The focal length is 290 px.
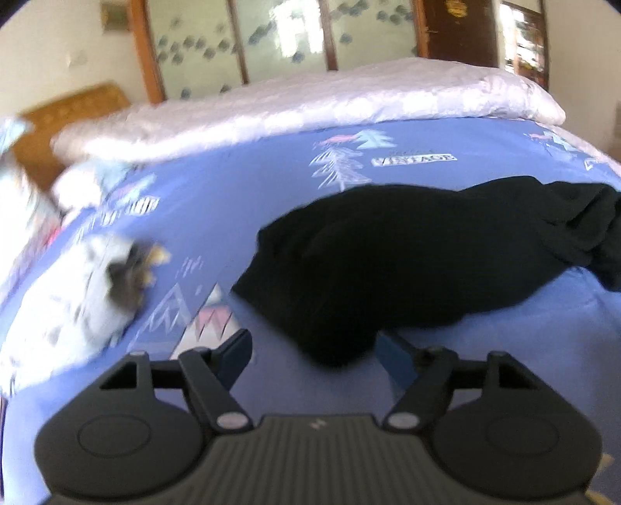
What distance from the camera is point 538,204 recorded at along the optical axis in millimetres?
226

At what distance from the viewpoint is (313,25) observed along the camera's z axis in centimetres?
147.7

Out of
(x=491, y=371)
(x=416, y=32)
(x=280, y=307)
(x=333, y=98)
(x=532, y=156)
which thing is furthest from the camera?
(x=416, y=32)

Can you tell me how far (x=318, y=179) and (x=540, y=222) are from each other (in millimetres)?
341

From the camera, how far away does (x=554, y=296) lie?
0.679 feet

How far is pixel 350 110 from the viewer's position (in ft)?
2.221

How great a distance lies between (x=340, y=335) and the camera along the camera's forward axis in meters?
0.206

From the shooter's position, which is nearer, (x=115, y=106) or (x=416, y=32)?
(x=115, y=106)

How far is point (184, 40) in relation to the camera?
1.428 meters

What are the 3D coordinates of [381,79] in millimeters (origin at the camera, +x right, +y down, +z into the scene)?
(221, -652, 839)

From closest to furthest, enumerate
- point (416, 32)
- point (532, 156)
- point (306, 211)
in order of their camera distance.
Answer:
point (306, 211)
point (532, 156)
point (416, 32)

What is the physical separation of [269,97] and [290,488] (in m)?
1.118

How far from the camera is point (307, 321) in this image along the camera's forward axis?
217mm

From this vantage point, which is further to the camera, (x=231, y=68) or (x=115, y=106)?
(x=231, y=68)

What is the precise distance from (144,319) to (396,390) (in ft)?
0.853

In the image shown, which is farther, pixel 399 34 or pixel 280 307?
pixel 399 34

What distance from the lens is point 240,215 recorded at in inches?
16.11

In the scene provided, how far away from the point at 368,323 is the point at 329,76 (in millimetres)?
1208

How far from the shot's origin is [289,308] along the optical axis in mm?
232

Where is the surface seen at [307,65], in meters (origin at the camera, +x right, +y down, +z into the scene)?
(-0.073, -1.415, 1.681)

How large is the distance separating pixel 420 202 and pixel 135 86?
2182 millimetres

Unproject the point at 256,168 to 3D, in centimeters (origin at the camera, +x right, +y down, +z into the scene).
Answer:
(-12.1, -19.4, 54.4)

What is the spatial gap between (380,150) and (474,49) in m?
2.307
